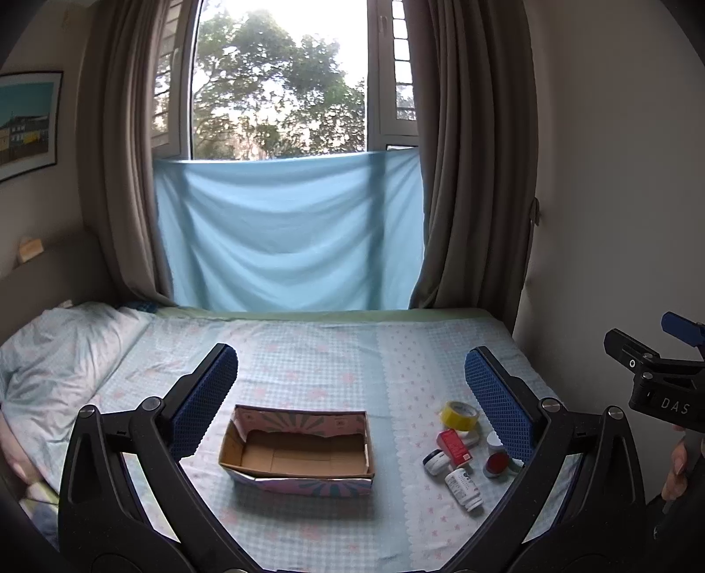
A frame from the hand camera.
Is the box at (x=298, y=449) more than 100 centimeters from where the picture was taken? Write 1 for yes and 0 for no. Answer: 0
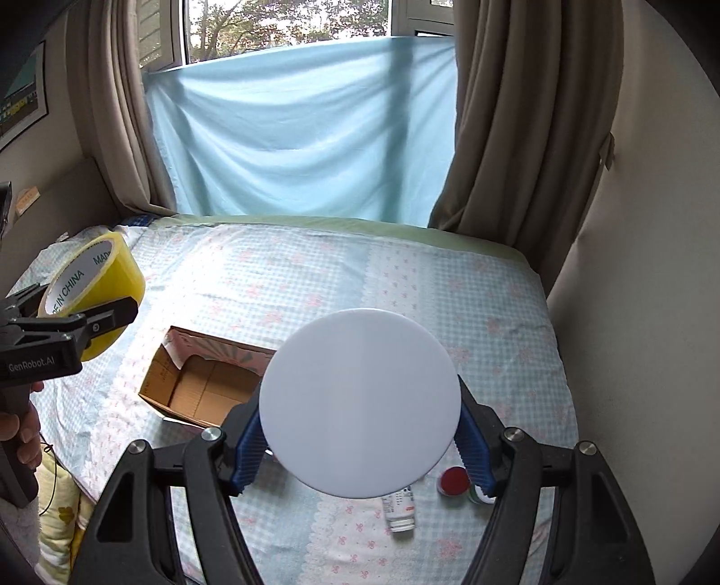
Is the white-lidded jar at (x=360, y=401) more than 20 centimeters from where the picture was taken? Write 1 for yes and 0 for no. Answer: 0
